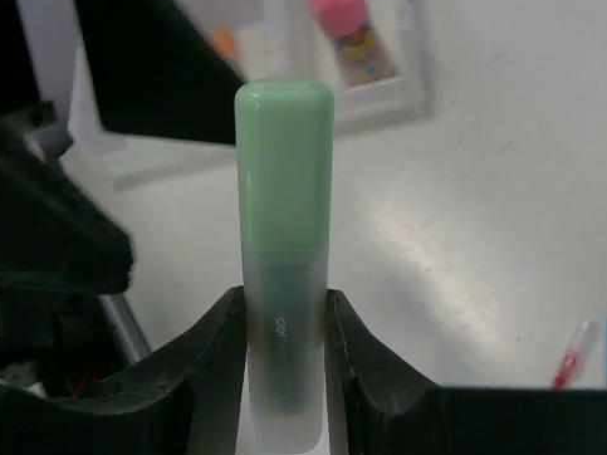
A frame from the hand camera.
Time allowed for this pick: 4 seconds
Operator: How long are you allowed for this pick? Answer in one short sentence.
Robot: I am allowed 4 seconds for this pick.
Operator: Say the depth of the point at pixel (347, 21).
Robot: ~383 millimetres
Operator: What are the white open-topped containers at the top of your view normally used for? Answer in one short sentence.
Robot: They are normally used for holding and organizing small items.
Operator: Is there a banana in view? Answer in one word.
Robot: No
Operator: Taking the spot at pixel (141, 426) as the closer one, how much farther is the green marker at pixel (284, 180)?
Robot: ~67 millimetres
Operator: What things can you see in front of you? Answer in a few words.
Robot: Green-capped stick, white containers, pink-topped bottle, small reddish stick, white surface
